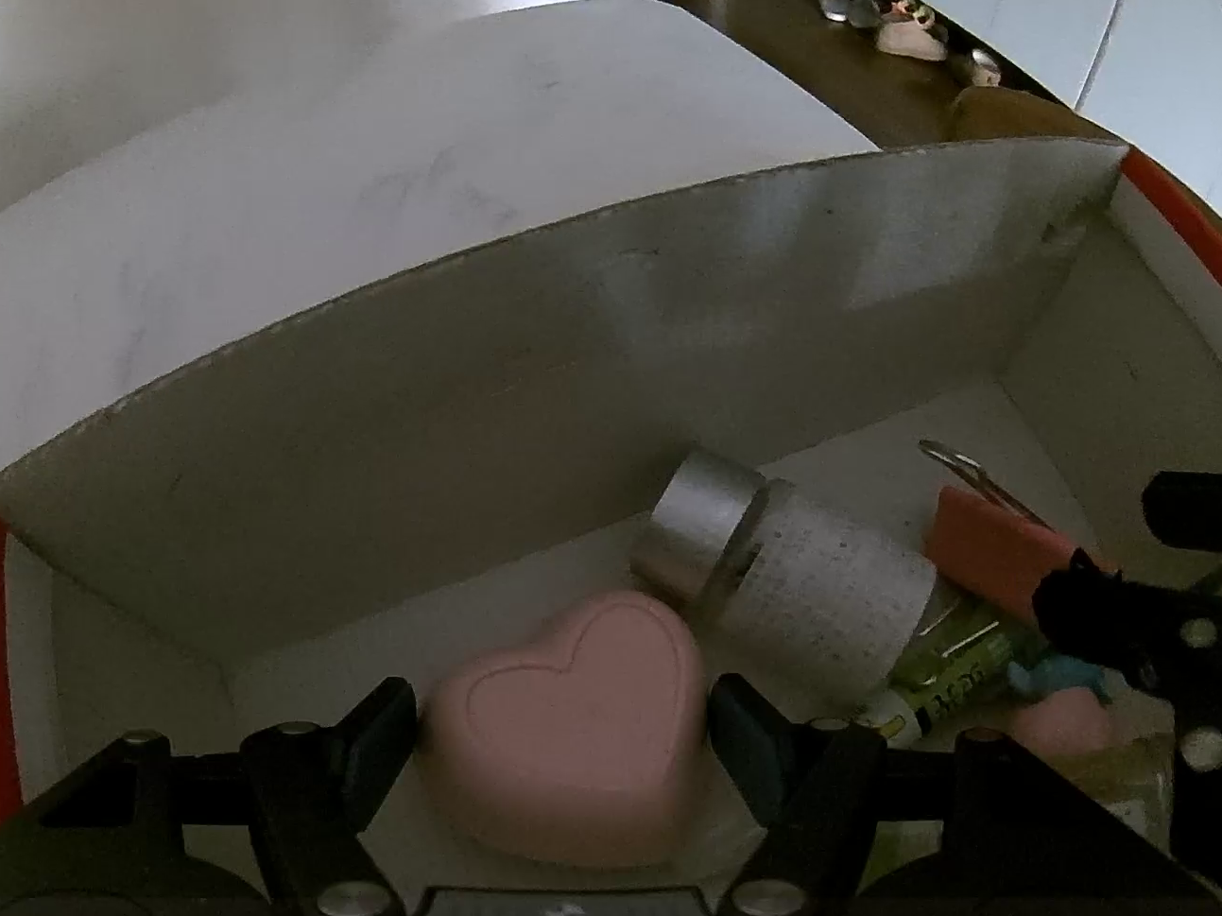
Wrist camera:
Side to side, the width of the pink heart box at pixel 561,748 is about 50 mm.
From the lens, the pink heart box at pixel 561,748 is about 114 mm away.
